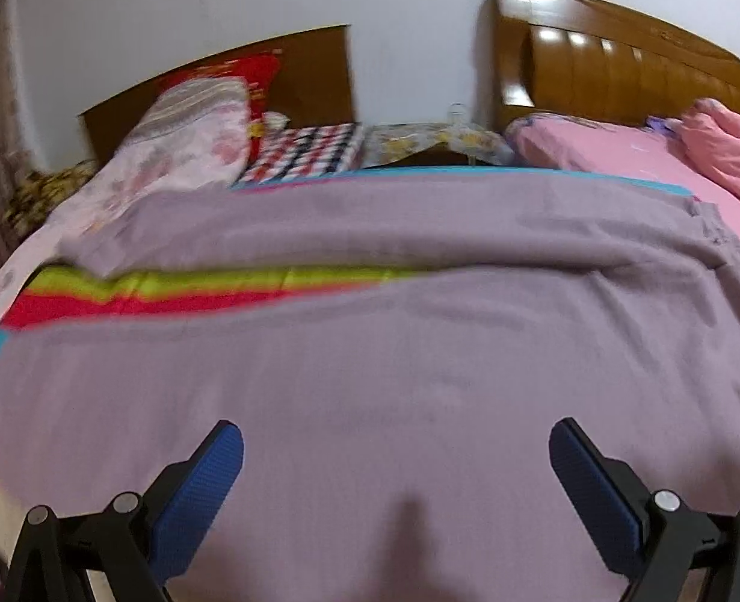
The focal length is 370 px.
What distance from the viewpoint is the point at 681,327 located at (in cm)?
22.3

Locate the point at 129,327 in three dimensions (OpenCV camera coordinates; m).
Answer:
(-0.221, 0.021, 0.289)

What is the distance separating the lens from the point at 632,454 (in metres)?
0.163

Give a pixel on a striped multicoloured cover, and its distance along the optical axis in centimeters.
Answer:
(189, 291), 32.5 centimeters

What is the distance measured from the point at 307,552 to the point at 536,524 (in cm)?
11.5

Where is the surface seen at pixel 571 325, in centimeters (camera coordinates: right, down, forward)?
(14.8, 1.7, 24.6)

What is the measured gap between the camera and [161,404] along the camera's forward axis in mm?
228

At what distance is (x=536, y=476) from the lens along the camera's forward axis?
0.168 m

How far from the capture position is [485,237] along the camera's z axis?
1.018 feet

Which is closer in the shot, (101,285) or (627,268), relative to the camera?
(627,268)

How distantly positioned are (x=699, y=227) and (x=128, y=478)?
25.97 inches

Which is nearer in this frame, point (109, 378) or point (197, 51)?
point (109, 378)

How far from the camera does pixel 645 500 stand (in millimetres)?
57

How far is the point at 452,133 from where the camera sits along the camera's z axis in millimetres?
1220

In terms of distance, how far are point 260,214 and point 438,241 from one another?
0.230 metres

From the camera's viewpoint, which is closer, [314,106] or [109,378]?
[109,378]

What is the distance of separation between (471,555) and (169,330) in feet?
0.914

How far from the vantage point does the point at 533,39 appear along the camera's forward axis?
1.118m

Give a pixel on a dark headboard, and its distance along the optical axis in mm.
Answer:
(309, 68), 1351 mm
